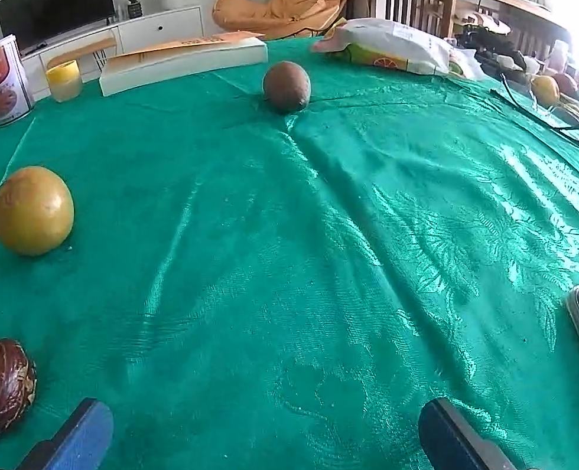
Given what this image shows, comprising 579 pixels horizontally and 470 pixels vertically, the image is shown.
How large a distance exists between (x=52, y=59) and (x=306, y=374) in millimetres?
2781

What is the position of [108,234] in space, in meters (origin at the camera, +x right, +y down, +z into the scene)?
(-0.100, -0.003, 0.186)

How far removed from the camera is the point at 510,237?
185 mm

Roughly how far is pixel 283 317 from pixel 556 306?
139 millimetres

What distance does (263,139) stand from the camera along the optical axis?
0.260m

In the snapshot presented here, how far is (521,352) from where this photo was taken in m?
0.129

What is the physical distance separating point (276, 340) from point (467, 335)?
0.264 ft

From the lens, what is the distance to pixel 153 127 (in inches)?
11.38

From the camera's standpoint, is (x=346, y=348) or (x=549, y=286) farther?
(x=549, y=286)

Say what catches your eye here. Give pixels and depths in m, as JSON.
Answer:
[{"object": "brown round fruit", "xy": [286, 87], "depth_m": 0.278}]

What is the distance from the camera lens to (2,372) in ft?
0.329

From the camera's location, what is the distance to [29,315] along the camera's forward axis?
0.143 metres

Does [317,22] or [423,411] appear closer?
[423,411]

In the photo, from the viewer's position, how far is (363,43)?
0.394m

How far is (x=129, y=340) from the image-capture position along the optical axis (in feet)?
0.443

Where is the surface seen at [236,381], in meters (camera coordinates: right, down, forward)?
(-0.019, 0.053, 0.123)

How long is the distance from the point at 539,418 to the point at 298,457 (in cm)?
9.8

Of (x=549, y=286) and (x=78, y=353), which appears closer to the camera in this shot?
(x=78, y=353)
